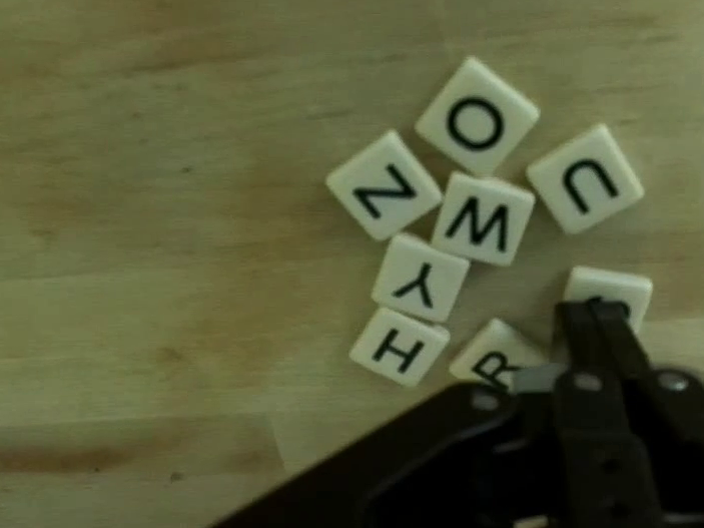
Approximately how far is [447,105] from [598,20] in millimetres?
33

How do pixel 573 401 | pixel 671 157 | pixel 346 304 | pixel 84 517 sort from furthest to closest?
1. pixel 84 517
2. pixel 346 304
3. pixel 671 157
4. pixel 573 401

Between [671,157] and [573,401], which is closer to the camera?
[573,401]

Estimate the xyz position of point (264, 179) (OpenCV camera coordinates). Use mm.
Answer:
(-19, -18, 166)

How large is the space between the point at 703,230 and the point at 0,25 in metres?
0.152

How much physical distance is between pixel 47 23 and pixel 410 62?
72 millimetres

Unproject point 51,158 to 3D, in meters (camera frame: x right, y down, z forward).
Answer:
(-0.065, -0.023, 0.173)

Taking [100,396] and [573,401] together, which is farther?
[100,396]

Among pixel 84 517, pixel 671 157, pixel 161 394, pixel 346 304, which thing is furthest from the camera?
pixel 84 517

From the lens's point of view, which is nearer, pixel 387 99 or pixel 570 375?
pixel 570 375

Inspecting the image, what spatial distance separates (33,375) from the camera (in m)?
0.208

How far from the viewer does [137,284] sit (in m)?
0.186

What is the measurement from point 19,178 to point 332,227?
0.071 meters

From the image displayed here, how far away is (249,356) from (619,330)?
3.69 inches

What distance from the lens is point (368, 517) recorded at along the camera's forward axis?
94mm

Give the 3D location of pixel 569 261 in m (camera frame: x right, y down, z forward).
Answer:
(0.050, 0.000, 0.163)

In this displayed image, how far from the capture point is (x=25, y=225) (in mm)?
183

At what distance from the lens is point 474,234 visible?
0.159m

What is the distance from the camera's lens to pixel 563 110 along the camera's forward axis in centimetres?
14.6

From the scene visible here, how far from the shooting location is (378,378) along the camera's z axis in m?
0.189

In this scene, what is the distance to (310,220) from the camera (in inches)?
6.65

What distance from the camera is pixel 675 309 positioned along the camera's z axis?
0.539 ft

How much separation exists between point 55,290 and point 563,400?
131mm
